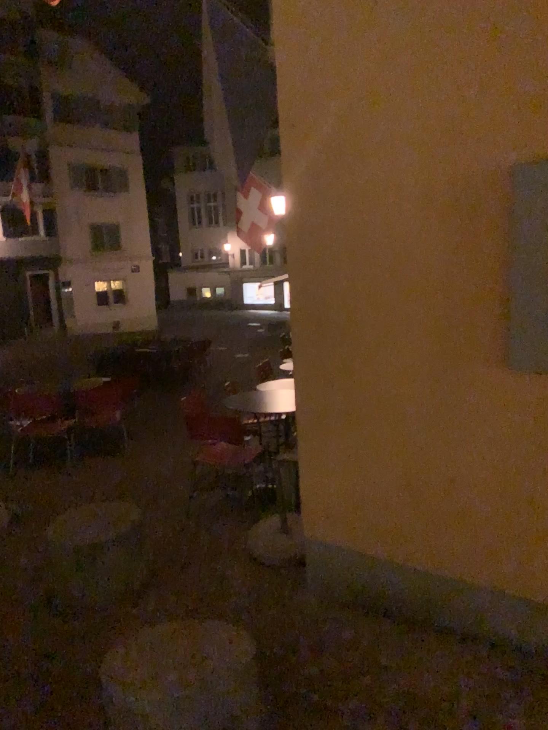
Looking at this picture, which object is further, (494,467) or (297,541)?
(297,541)

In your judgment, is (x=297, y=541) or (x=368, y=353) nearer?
(x=368, y=353)

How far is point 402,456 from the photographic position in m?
2.50

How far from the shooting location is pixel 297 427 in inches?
111

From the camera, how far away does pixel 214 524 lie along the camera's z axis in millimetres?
4188

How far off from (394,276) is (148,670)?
1627mm

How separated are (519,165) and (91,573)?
8.68 feet

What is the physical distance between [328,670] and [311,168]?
2022mm

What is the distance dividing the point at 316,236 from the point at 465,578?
1.52m

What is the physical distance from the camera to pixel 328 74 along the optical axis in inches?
93.7

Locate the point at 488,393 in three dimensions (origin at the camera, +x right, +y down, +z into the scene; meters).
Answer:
(0.80, 0.14, 2.24)

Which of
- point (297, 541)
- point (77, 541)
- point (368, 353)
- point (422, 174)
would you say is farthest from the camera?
point (297, 541)

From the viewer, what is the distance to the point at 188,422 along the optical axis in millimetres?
3986

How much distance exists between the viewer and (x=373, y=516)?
263 centimetres

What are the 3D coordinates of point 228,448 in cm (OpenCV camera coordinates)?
(-29, 60, 398)

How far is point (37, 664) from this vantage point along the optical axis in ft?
8.65

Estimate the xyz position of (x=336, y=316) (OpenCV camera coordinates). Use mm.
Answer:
(271, -171, 2557)

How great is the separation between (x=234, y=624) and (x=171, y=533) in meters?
1.32

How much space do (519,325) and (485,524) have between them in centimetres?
79

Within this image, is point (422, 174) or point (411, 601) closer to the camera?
point (422, 174)

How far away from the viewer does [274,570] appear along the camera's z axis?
11.0ft

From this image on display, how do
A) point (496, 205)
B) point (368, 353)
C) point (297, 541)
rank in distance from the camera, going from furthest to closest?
point (297, 541)
point (368, 353)
point (496, 205)

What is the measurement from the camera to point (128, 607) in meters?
3.03
